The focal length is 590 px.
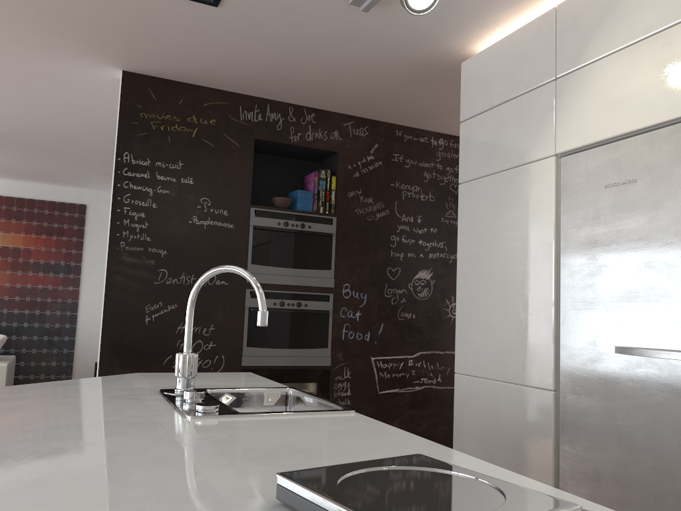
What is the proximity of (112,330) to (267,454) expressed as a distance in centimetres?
244

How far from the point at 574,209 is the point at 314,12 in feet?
4.65

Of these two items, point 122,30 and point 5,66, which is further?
point 5,66

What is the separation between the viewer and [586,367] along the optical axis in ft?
6.95

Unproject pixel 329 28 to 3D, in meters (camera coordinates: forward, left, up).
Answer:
(2.79, 0.05, 1.07)

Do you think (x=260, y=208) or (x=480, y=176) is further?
(x=260, y=208)

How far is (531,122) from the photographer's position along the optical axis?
2460 mm

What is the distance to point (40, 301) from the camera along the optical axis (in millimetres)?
6674

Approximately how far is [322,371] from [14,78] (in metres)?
2.61

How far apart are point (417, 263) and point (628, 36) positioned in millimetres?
2280

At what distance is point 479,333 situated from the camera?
105 inches

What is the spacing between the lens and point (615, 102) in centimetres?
208

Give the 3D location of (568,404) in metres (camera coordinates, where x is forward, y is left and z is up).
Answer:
(2.18, -0.84, -0.55)

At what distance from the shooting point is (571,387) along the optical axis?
2172 mm

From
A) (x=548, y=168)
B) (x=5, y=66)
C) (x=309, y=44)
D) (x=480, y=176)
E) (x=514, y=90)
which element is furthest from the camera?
(x=5, y=66)

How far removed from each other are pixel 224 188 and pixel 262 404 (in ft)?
6.28

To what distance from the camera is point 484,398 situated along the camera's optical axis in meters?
2.59

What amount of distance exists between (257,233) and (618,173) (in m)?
2.18

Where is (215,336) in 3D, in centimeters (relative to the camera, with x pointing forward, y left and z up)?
(350, 74, -48)

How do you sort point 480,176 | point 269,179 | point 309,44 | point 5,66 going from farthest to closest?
point 269,179, point 5,66, point 309,44, point 480,176

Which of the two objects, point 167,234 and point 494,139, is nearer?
point 494,139

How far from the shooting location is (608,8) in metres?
2.14

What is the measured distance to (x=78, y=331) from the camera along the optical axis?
269 inches
